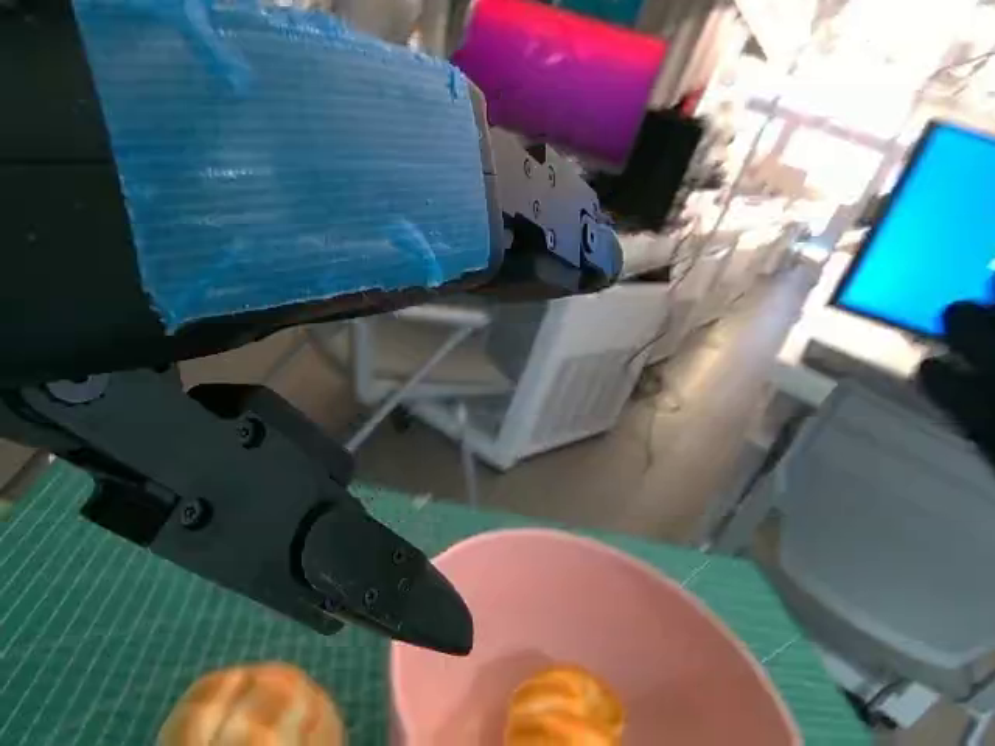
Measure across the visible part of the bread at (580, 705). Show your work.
Physical size ≈ 6.1 cm
Opposite edges: (509, 705), (622, 705)
Size in pixels = 622 - 509 = 113 px
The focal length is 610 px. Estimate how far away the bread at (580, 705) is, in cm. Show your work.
Distance from the camera = focal length × physical size / size in pixels = 610 × 6.1 / 113 = 32.9 cm
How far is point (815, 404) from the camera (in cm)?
103.7
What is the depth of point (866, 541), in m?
1.009
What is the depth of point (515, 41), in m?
1.599
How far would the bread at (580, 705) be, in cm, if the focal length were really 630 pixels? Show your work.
Distance from the camera = focal length × physical size / size in pixels = 630 × 6.1 / 113 = 34.0 cm
